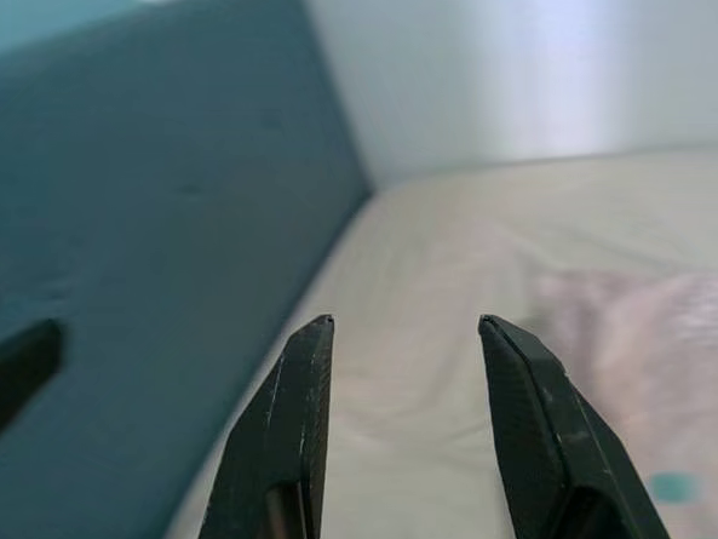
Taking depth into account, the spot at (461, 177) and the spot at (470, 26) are 10 inches apart.
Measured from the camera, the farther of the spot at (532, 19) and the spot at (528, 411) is the spot at (532, 19).
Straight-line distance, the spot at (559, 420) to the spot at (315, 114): 34 inches.
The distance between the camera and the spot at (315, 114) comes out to 35 inches.
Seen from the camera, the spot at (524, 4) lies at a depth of 31 inches.
